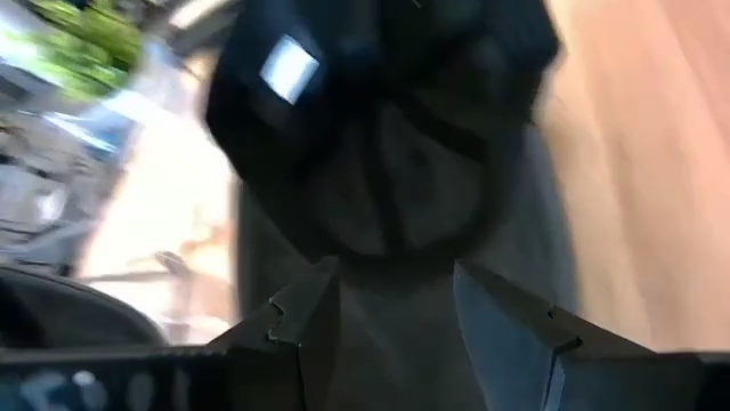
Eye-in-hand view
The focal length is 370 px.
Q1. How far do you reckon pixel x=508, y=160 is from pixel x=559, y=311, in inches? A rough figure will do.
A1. roughly 6 in

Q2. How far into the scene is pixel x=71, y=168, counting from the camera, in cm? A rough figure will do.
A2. roughly 48 cm

